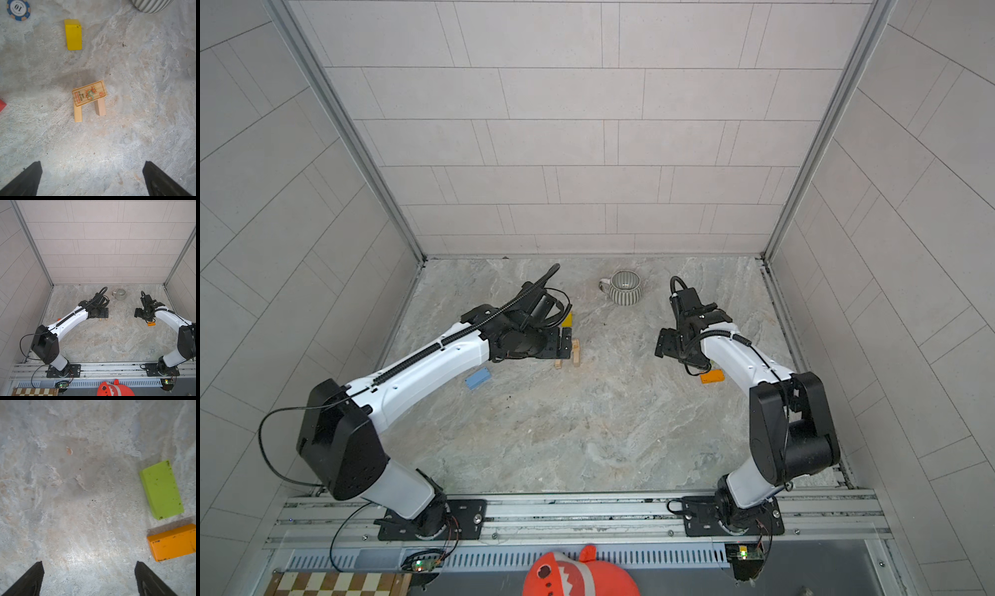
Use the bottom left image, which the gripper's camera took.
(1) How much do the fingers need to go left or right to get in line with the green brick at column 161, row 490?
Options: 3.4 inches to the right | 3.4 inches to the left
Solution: 3.4 inches to the right
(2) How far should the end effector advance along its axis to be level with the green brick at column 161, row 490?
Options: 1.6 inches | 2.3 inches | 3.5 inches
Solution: 2.3 inches
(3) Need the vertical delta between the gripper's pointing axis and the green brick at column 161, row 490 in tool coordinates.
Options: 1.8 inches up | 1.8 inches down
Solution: 1.8 inches up
